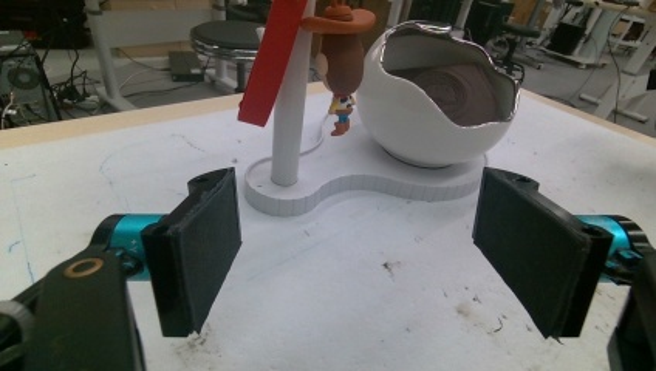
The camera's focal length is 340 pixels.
Q1. Estimate the true distance between the red strip at column 271, row 57 and the ridged brown mass at column 457, row 87. Give it in cm. Answer in JSON.
A1. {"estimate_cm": 21.4}

Q2. Tell me the distance from the viewpoint to point column 398, row 192. Give it in cm. Answer in JSON.
A2. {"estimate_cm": 28.0}

Q3. Find the distance between the ridged brown mass at column 457, row 87 and the camera. Give it in cm. Answer in JSON.
A3. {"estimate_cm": 32.0}

Q4. Quick one: depth of the red strip at column 271, row 57 in cm? Answer in JSON.
A4. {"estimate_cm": 17.2}

Q5. What's nearer the camera in this picture, point column 545, row 294 or point column 177, row 62? Answer in JSON.
A5. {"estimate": "point column 545, row 294"}

Q6. Judging from the image, how far is point column 429, row 47 from point column 127, row 98 in cm? Answer in JSON.
A6. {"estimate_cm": 181.3}

Q7. Report the point-to-point distance between point column 214, row 238 and point column 398, row 192. Give it in cm. Answer in JSON.
A7. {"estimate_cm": 21.3}

Q8. What's the distance between point column 147, row 118 and point column 545, row 294 in cm? Answer in JSON.
A8. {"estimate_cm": 36.0}

